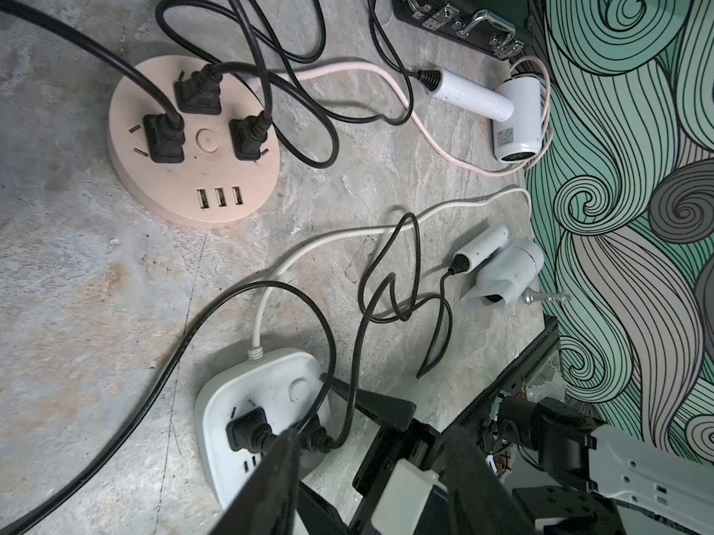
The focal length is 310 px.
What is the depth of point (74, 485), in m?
0.189
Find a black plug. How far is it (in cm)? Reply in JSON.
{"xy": [197, 92], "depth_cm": 19.8}
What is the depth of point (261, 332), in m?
0.269
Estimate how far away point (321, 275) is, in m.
0.311
